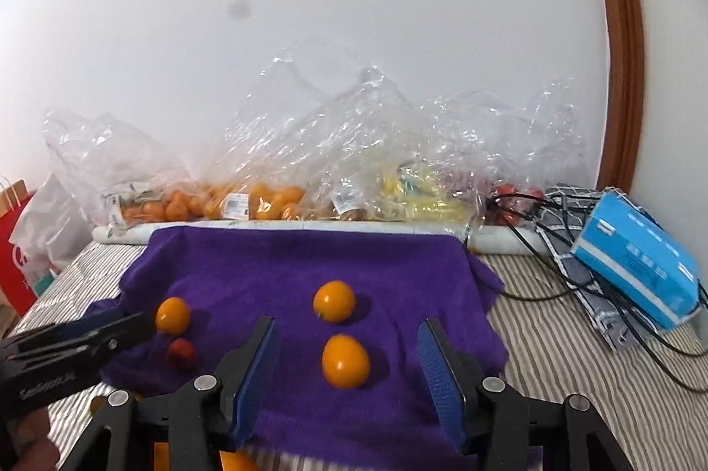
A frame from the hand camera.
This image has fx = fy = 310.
- object width the rounder orange (cm): 3.5
